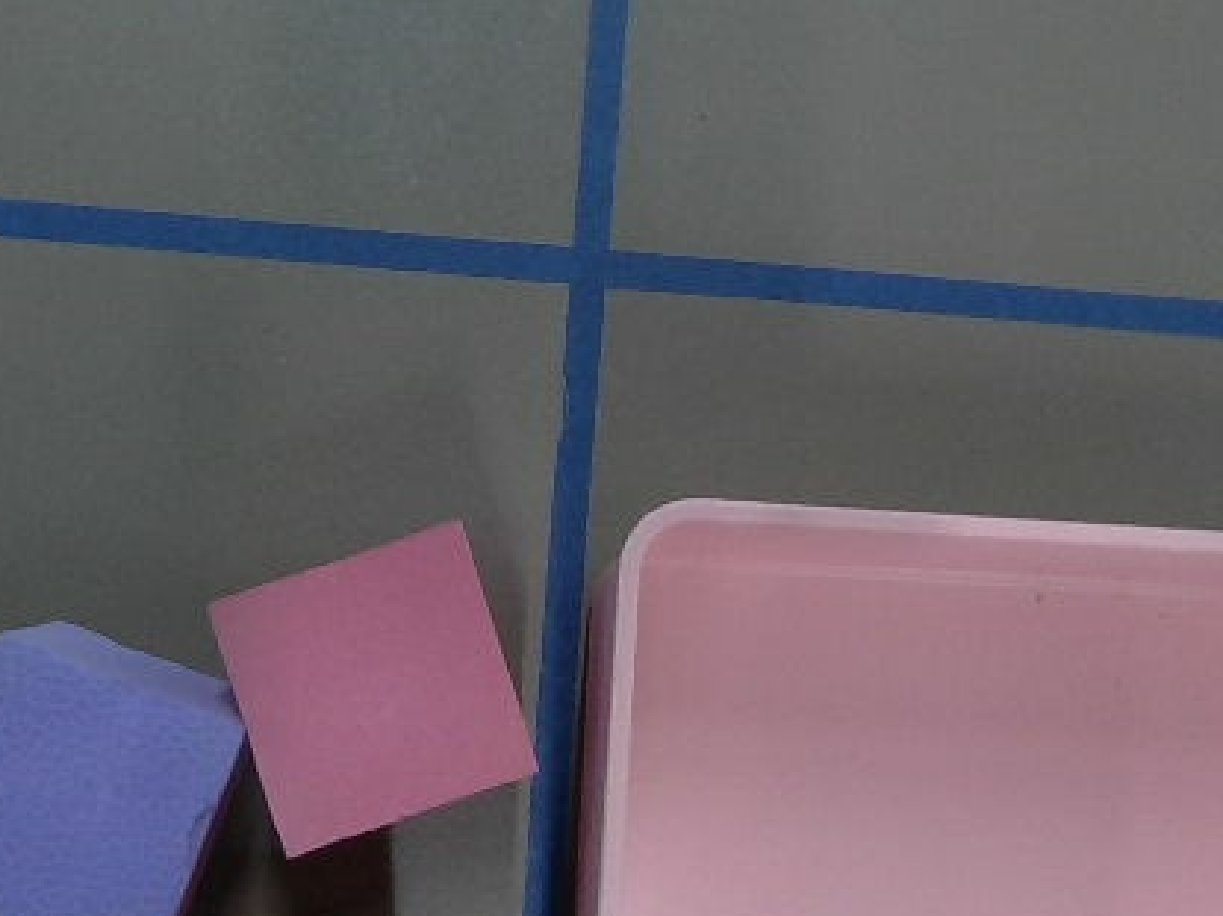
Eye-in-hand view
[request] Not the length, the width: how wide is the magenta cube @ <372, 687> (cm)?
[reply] 5.7
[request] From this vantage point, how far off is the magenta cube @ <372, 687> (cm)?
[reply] 29.3
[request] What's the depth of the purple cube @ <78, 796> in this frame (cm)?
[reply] 29.3
